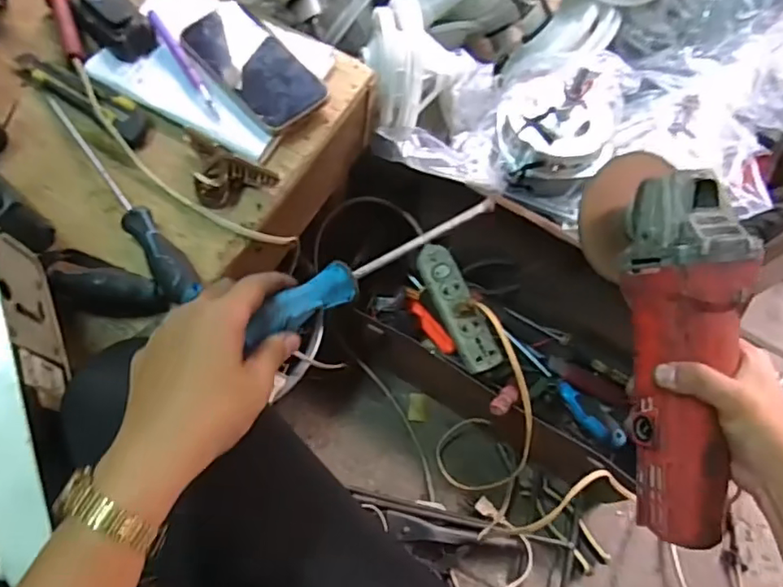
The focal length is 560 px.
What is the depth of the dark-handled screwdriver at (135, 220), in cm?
52.4
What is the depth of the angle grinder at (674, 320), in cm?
39.1
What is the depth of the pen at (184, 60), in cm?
57.0
